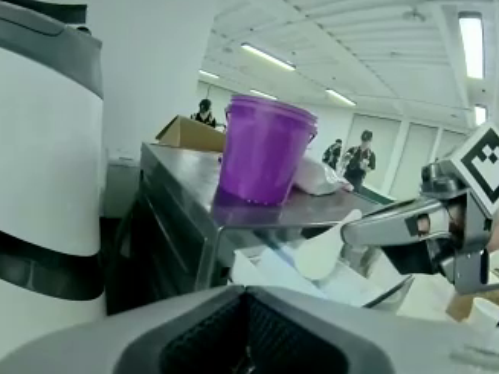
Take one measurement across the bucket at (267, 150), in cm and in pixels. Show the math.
Real size ~ 13.4 cm
Opposite edges: (225, 147), (302, 156)
Size in the image = sqrt((302 - 225)**2 + (156 - 147)**2) = 78 px
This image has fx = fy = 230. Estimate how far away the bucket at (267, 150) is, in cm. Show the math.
Distance from the camera = focal length * real size / size in the image = 230 * 13.4 / 78 = 39.5 cm
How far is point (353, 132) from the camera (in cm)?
585.7
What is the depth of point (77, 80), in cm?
26.7
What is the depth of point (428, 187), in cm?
21.7
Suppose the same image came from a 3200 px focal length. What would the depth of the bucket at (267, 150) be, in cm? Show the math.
Distance from the camera = focal length * real size / size in the image = 3200 * 13.4 / 78 = 549.7 cm
